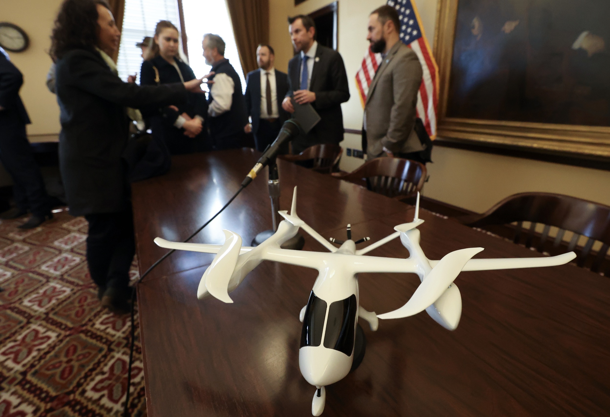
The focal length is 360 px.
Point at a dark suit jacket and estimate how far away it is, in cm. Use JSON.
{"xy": [98, 129], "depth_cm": 156.0}
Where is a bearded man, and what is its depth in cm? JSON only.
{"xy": [391, 92], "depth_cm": 233.4}
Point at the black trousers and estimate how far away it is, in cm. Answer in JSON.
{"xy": [110, 248], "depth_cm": 181.9}
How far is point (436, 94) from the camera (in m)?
2.896
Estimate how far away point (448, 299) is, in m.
0.625
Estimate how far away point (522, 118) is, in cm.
241.1
